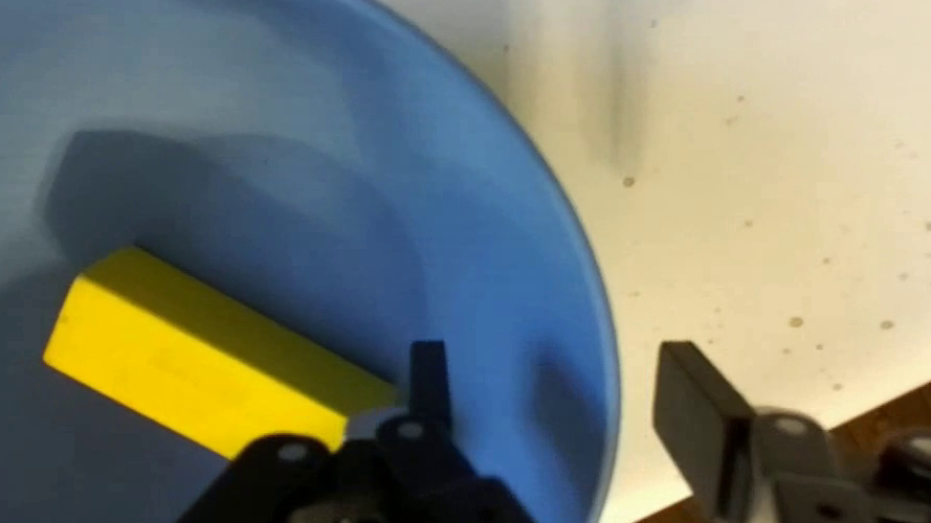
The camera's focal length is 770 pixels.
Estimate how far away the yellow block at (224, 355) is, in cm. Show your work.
True size ~ 3.8 cm
Edges: (183, 435), (250, 308)
Size in pixels = sqrt((250 - 183)**2 + (435 - 308)**2) = 144 px
Depth = focal length * true size / size in pixels = 770 * 3.8 / 144 = 20.3 cm
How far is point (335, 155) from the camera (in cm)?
19.7
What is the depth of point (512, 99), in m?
0.193
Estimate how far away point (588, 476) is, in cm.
15.2
